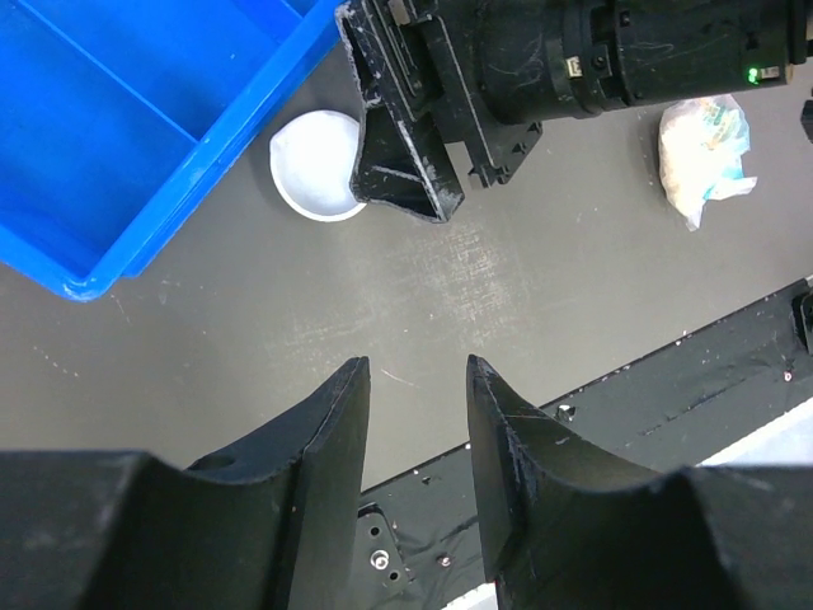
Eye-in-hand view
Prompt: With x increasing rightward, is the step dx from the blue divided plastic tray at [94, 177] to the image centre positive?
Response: yes

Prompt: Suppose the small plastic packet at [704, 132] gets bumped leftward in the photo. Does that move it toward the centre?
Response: yes

